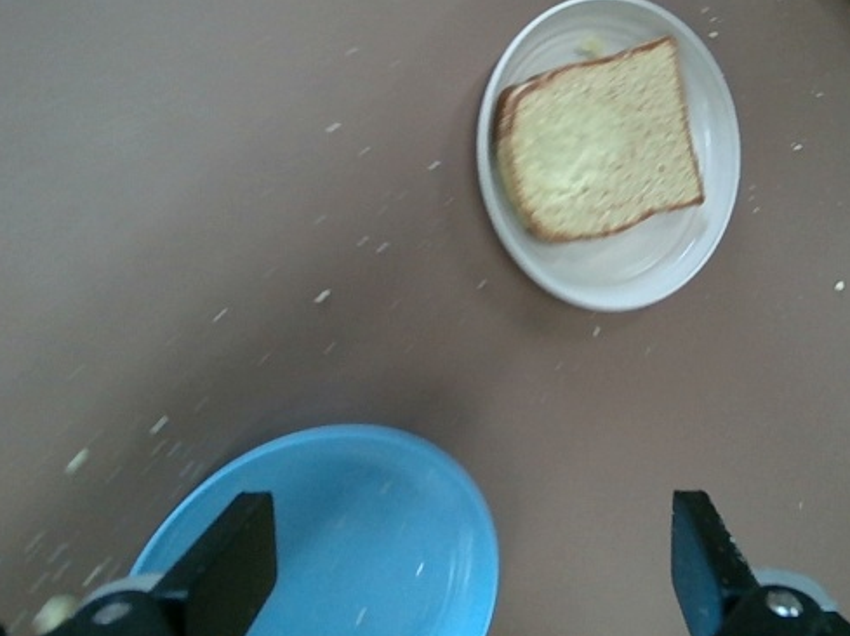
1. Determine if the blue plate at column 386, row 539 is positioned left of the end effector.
yes
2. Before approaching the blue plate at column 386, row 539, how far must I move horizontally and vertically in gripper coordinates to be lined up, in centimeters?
Move the gripper 7 centimeters to the left and 12 centimeters down.
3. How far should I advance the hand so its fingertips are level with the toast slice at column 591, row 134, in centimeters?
Roughly 27 centimeters.
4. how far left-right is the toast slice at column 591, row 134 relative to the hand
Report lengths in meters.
Roughly 0.06 meters to the right.
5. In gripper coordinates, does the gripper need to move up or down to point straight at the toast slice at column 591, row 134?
It's up in the gripper's frame.
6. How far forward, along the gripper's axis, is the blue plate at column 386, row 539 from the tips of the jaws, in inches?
I'd say 8 inches.
